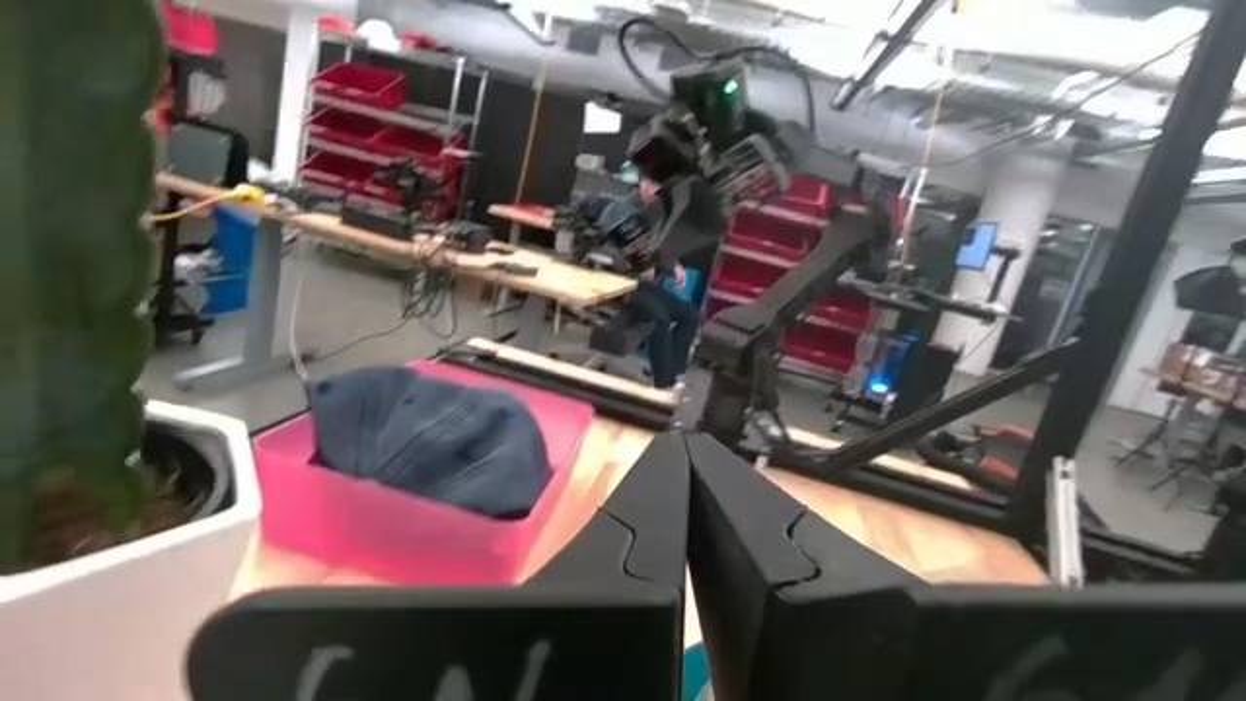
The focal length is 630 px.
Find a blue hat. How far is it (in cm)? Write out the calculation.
Pixel: (421, 435)
Endpoints: (307, 398), (550, 470)
Size in pixels = √((550 − 307)² + (470 − 398)²) = 253 px
Actual size ≈ 17.6 cm
Depth = focal length × actual size ÷ size in pixels = 630 × 17.6 ÷ 253 = 43.8 cm
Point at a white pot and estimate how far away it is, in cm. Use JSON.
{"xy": [106, 612], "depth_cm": 18.1}
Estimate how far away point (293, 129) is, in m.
5.194
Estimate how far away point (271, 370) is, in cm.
295.6
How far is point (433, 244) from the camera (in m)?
2.302
